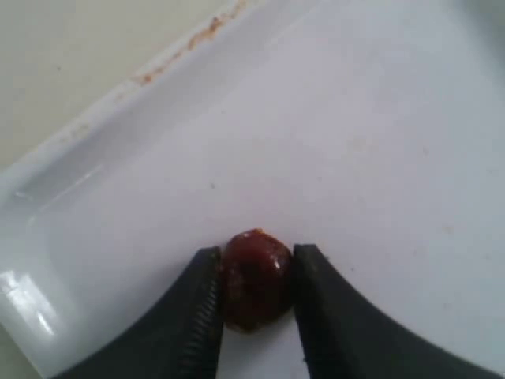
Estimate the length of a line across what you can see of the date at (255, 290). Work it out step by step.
True span ≈ 2.9 cm
Edge pixels: (255, 229), (256, 329)
Apparent span = √((256 - 255)² + (329 - 229)²) = 100 px
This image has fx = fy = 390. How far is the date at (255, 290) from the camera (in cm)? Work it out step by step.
Distance = focal length × true span / apparent span = 390 × 2.9 / 100 = 11.3 cm
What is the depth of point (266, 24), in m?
0.120
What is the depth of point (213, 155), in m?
0.125
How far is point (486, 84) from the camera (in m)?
0.120
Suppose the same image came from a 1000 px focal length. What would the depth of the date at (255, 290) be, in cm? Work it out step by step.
Distance = focal length × true span / apparent span = 1000 × 2.9 / 100 = 29.0 cm
